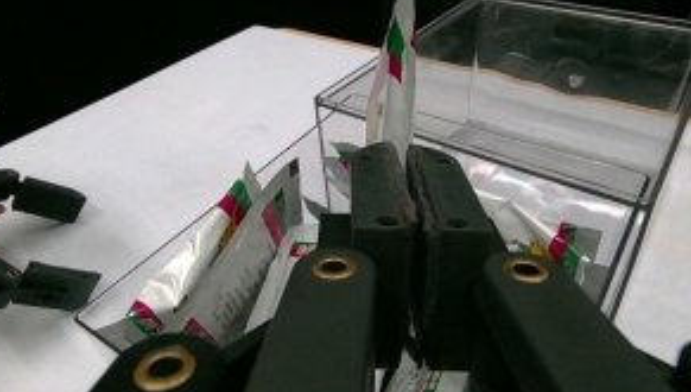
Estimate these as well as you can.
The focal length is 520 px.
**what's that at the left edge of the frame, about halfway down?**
black fingers of another gripper

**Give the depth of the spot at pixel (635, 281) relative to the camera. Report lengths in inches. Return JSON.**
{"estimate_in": 11.4}

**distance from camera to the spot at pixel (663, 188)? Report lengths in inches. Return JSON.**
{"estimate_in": 13.7}

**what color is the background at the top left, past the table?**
It's black.

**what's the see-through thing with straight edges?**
It's a clear plastic box or case.

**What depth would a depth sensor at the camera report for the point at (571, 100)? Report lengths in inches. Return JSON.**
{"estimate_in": 14.5}

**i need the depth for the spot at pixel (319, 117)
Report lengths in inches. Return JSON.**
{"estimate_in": 10.2}

